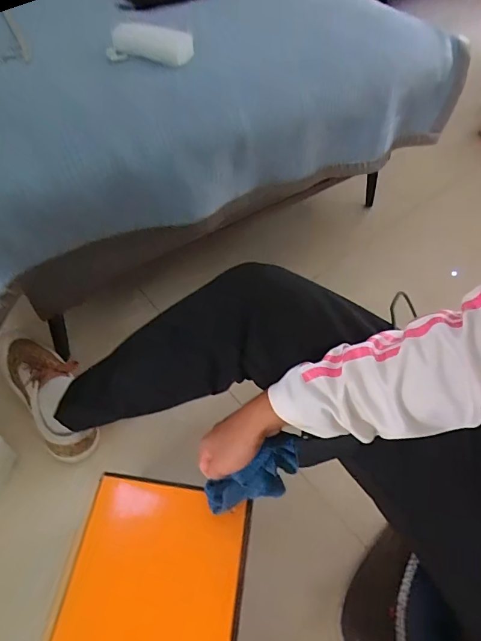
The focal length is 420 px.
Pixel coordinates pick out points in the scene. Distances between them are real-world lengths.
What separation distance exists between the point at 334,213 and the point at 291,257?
0.722 ft

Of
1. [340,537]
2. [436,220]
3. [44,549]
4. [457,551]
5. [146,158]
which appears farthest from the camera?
[436,220]

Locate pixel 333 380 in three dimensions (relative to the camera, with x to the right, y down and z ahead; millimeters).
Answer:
(91, 58, 411)

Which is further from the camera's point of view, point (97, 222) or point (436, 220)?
point (436, 220)

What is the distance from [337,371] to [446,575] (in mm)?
240

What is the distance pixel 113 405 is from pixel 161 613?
0.30 m

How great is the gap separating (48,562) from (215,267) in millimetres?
731

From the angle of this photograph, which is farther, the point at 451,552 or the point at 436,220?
the point at 436,220

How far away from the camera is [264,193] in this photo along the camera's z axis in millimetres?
838

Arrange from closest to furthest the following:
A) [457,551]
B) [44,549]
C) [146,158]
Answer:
1. [457,551]
2. [146,158]
3. [44,549]

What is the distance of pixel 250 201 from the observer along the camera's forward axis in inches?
31.94

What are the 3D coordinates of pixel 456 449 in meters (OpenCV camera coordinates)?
(0.224, 0.134, 0.438)

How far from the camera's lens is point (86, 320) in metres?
0.86

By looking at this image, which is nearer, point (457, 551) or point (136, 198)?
point (457, 551)

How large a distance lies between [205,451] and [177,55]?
61.7 centimetres

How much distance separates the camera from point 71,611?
1.489 ft

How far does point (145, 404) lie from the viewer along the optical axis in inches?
26.31

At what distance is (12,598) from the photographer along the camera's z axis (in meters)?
0.80

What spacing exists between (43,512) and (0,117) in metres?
0.75

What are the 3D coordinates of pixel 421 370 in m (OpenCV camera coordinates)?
(0.161, 0.045, 0.375)

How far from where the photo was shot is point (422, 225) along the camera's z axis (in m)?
1.50

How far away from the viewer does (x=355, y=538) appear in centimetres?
71.8

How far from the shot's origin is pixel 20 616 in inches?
31.28
